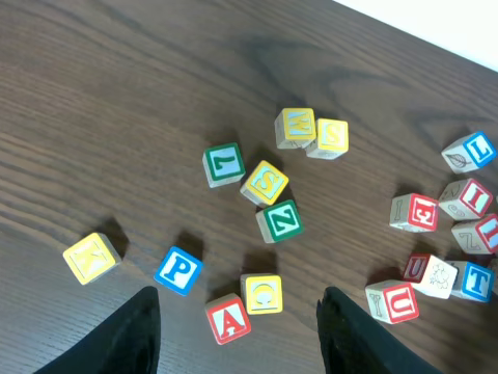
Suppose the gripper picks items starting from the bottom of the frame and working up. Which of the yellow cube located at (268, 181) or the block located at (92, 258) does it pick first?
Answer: The block
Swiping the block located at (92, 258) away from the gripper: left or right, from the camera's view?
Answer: Left
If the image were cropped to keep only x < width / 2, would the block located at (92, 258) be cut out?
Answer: No
